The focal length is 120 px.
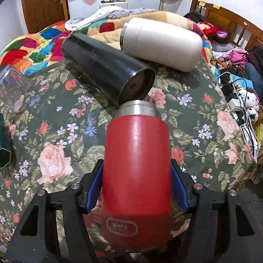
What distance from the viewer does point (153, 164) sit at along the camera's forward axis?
8.3 centimetres

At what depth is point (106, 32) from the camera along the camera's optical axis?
43.9 cm

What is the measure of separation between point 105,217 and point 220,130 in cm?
19.0

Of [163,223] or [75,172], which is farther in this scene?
[75,172]

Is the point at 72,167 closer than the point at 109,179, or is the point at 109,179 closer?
the point at 109,179

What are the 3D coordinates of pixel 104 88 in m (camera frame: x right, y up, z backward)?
(-0.031, 0.049, -0.134)

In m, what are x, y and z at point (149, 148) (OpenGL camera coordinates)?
(0.012, -0.012, -0.087)

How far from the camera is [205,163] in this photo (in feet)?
0.445

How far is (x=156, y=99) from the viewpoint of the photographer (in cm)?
17.4

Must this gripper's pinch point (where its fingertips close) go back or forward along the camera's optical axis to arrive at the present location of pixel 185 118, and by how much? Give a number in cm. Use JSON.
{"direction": "forward", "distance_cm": 3.2}

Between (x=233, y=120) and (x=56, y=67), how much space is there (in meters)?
0.365

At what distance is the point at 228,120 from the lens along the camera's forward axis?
0.541 ft

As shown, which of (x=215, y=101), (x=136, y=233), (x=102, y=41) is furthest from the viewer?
(x=102, y=41)

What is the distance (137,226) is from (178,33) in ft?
0.780

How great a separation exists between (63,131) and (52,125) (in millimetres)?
23

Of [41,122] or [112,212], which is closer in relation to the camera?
[112,212]

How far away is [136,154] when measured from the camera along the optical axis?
0.278 feet

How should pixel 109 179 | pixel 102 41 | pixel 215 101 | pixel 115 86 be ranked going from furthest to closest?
pixel 102 41, pixel 215 101, pixel 115 86, pixel 109 179

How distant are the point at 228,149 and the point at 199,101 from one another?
0.300ft

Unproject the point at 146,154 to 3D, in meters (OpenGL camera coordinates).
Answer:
(0.011, -0.016, -0.085)

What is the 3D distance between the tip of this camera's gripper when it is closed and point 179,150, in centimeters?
5.5

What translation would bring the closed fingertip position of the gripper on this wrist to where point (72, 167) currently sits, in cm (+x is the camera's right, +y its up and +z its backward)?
(-7.6, -0.9, -0.1)

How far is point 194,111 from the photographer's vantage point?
0.169 meters

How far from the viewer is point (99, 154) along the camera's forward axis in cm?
14.0

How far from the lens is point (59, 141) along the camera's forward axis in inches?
5.68

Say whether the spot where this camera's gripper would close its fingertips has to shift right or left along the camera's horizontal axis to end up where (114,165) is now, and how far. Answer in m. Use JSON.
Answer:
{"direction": "left", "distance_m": 0.018}

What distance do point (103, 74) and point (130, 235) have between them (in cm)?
15.1
